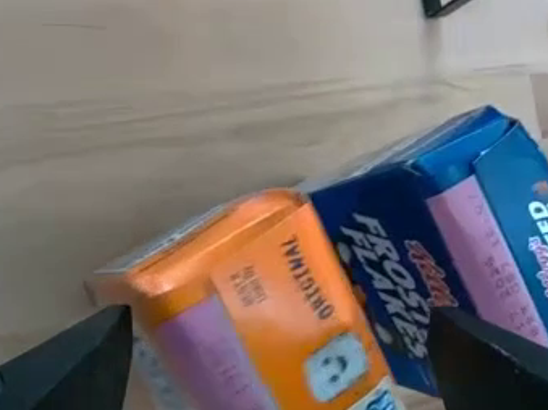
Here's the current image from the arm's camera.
How far does the surface at (485, 405) lie from the point of view of this shot (cm)? -> 8.6 cm
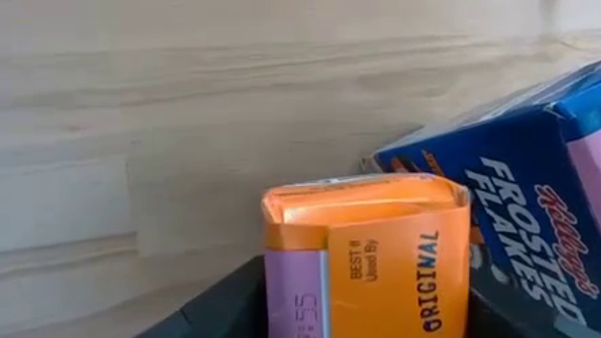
How far does the surface at (215, 307) lie from the point of view of this shot (cm)? -> 7.5 cm
